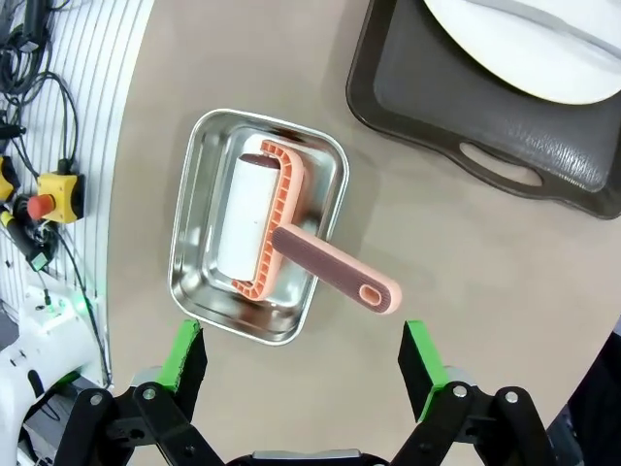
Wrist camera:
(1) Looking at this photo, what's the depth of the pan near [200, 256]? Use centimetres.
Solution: Maybe 33.5 cm.
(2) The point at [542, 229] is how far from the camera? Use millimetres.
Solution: I'd say 284 mm.
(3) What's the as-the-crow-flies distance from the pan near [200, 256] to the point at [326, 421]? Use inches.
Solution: Roughly 9.6 in in a straight line.
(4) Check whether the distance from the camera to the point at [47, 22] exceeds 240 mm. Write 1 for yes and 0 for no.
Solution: 1
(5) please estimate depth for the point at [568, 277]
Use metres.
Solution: The point at [568, 277] sits about 0.289 m away.
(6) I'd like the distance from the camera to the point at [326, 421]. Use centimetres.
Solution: It's 38.3 cm away.
